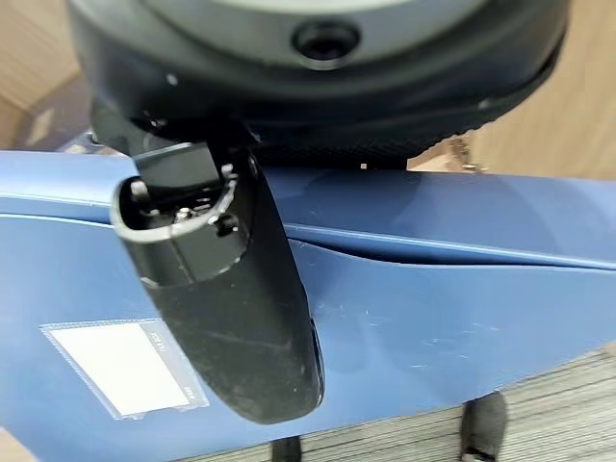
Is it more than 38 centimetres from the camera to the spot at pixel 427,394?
no
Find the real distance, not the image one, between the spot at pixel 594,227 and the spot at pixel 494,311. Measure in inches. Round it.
roughly 2 inches
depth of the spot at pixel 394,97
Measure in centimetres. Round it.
roughly 5 centimetres
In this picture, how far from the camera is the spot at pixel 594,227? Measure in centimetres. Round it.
roughly 11 centimetres
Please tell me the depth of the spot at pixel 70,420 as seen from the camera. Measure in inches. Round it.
roughly 8 inches
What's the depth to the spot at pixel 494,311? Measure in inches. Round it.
roughly 5 inches
